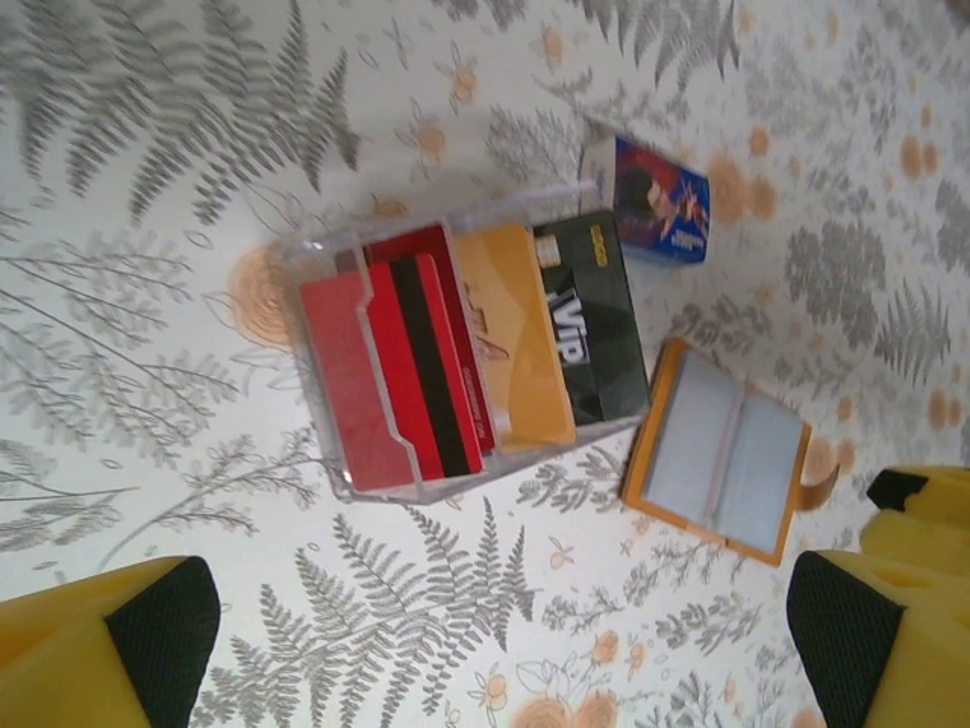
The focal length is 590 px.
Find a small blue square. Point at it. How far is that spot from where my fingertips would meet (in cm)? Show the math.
Where the fingertips would meet: pixel (501, 581), depth: about 9.4 cm
Small blue square: pixel (664, 200), depth: about 30.9 cm
Ahead = object depth - fingertip depth = 30.9 - 9.4 = 21.5 cm
Right of the fingertips: about 9.0 cm
Down from the fingertips: about -12.0 cm
Straight-line distance = sqrt(ahead^2 + right^2 + down^2) = sqrt(21.5^2 + 9.0^2 + (-12.0)^2) = 26.2 cm
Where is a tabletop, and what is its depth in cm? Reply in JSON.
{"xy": [152, 182], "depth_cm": 20.7}
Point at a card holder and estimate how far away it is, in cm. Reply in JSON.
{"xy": [720, 457], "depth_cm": 36.5}
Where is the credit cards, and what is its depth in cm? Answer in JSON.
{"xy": [449, 355], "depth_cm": 21.5}
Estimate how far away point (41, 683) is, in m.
0.060
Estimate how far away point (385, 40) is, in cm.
25.5
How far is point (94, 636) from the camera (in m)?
0.067
